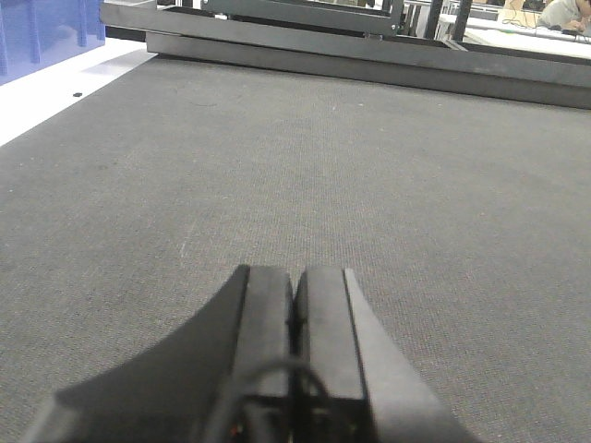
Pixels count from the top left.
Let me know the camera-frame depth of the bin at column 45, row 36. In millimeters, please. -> Around 834 millimeters.
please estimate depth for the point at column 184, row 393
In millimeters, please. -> Around 65 millimeters.
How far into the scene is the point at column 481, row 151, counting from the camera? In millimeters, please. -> Around 647 millimeters.
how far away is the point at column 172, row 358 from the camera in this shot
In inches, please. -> Around 3 inches.
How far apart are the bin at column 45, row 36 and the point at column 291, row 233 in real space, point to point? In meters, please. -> Around 0.70 meters.
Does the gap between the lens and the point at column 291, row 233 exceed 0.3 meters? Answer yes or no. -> Yes.
